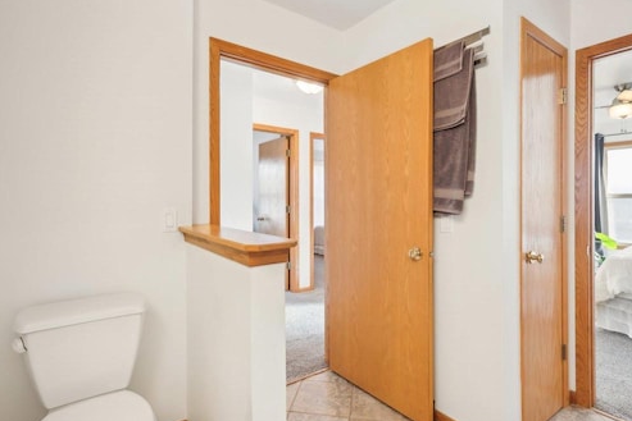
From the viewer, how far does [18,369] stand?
139 centimetres

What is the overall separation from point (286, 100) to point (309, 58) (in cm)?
193

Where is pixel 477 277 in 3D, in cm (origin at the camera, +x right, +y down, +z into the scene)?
(80, 33, 160)

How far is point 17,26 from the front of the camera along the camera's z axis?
137 cm

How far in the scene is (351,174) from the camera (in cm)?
217

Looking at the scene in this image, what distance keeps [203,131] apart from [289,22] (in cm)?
96

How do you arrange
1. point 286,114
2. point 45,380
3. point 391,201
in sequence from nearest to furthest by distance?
1. point 45,380
2. point 391,201
3. point 286,114

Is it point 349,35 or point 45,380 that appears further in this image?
point 349,35

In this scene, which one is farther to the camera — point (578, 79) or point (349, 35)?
point (349, 35)

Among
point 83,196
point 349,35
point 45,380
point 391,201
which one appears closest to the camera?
point 45,380

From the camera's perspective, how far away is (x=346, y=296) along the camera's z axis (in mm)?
2251

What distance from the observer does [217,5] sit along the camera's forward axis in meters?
1.89

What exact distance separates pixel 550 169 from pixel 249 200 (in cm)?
276

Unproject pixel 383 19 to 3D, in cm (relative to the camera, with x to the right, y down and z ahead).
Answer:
(44, -122, 209)

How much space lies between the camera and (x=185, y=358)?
1745 mm

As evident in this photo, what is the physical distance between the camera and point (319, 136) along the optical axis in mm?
4543

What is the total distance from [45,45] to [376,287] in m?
1.98

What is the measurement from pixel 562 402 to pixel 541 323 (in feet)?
1.93

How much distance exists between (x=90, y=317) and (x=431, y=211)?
1.55 meters

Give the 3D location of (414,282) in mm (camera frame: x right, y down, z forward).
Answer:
(532, 383, 1757)

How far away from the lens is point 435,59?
1.74 metres

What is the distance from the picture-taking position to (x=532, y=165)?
5.48 feet

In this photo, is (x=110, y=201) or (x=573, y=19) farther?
(x=573, y=19)
